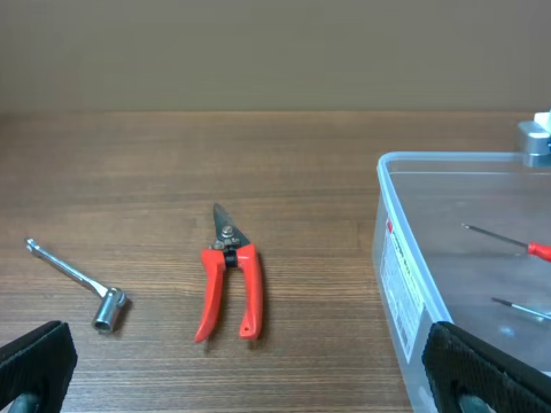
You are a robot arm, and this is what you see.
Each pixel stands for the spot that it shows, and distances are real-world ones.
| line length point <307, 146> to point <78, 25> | 39.0 cm |
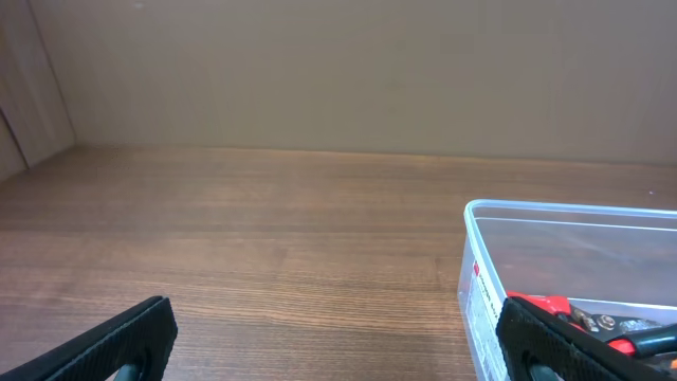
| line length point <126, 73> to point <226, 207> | 34.8 cm |
